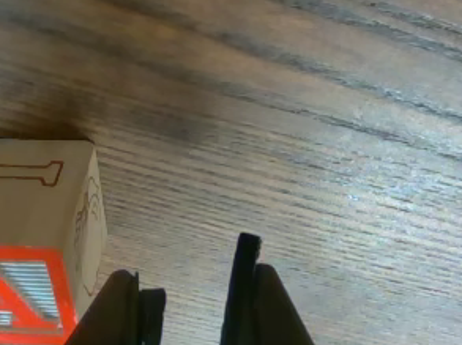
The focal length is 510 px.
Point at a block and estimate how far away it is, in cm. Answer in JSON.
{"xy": [3, 238], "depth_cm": 8.9}
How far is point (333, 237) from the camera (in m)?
0.122
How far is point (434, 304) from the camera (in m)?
0.133
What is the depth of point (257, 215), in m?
0.120
